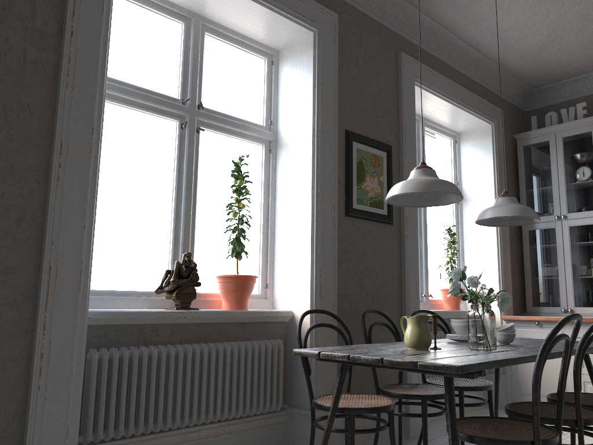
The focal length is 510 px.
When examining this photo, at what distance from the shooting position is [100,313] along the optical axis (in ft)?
8.03

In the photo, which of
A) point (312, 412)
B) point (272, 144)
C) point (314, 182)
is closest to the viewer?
point (312, 412)

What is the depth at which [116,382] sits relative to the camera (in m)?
2.42

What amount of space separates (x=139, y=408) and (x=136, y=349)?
0.28m

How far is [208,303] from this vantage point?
310 centimetres

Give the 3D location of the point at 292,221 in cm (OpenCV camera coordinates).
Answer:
(-17, -1, 340)

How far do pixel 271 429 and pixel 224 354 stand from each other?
61 centimetres

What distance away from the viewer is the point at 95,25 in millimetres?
2391

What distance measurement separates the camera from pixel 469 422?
2.23m

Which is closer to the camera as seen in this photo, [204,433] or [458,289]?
[458,289]

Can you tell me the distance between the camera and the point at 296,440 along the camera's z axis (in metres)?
3.11

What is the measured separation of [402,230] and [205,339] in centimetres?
175

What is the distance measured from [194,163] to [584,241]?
375 centimetres

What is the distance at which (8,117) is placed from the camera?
212cm

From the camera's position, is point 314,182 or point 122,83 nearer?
point 122,83

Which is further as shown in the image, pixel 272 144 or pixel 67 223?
pixel 272 144

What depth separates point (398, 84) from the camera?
13.5 feet

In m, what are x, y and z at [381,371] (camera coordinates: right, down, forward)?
(0.44, 1.04, 3.60)

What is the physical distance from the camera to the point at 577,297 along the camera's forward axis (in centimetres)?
486

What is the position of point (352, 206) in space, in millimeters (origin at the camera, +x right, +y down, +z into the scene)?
(238, -110, 3558)

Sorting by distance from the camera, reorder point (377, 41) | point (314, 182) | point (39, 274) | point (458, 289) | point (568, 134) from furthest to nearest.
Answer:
1. point (568, 134)
2. point (377, 41)
3. point (314, 182)
4. point (458, 289)
5. point (39, 274)

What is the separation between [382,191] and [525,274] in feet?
7.50

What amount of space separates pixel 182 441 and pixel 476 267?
11.2 ft
